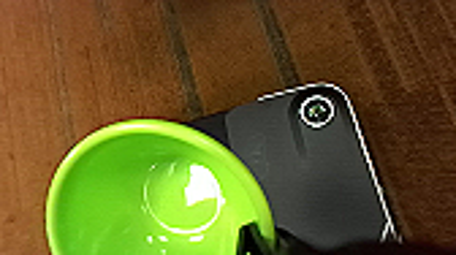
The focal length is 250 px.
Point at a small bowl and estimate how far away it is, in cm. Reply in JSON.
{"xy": [156, 196], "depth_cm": 18.3}
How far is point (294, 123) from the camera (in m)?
0.44
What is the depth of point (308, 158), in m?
0.43
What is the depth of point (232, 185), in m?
0.17
